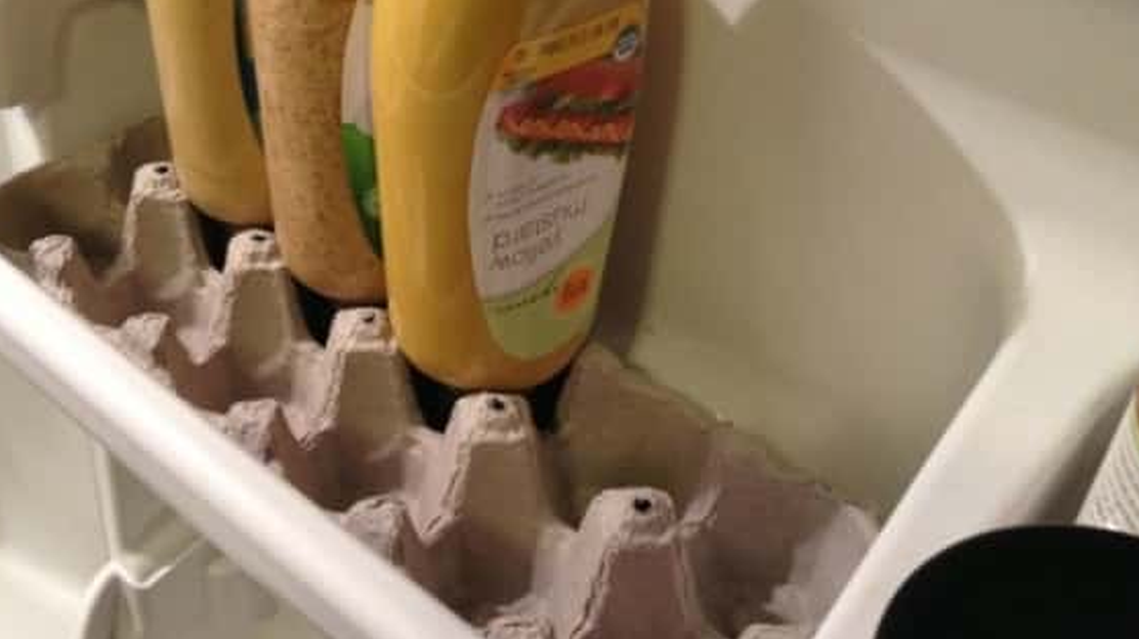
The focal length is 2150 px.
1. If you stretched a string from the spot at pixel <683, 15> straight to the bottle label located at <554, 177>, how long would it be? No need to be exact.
7 centimeters
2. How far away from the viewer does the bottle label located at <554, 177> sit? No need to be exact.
63 centimeters
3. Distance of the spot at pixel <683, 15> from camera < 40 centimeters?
no
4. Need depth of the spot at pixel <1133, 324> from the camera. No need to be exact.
59 centimeters
